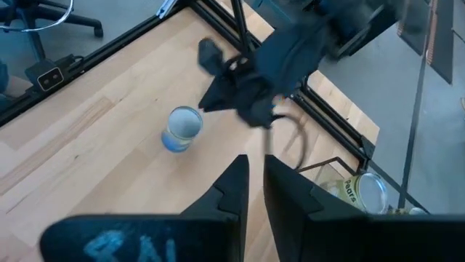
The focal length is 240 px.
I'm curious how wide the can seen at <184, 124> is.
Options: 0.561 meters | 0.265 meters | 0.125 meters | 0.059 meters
0.059 meters
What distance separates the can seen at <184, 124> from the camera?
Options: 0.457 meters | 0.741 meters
0.457 meters
